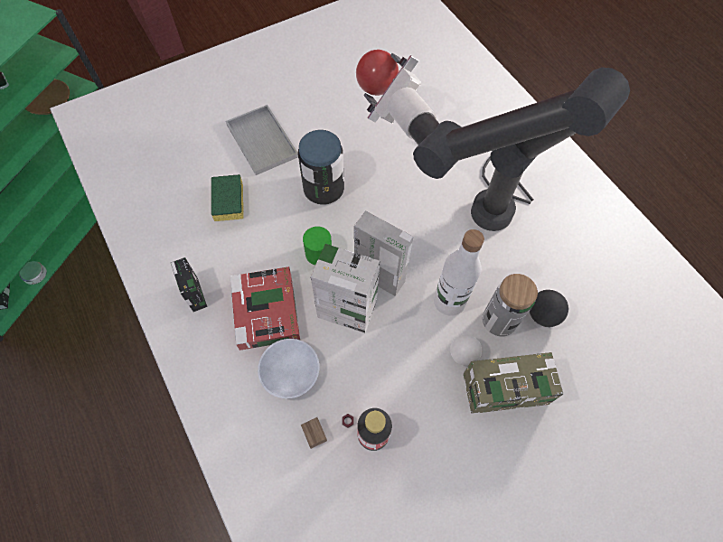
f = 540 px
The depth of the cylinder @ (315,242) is 987 millimeters.
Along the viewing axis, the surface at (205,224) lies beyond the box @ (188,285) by 151 millimeters.
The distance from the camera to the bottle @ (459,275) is 856 millimeters.
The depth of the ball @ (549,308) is 929 millimeters.
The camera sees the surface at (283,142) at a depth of 1161 millimeters.
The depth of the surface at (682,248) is 2132 millimeters.
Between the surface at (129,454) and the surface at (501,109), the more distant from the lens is the surface at (129,454).
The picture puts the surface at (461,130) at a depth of 828 millimeters.
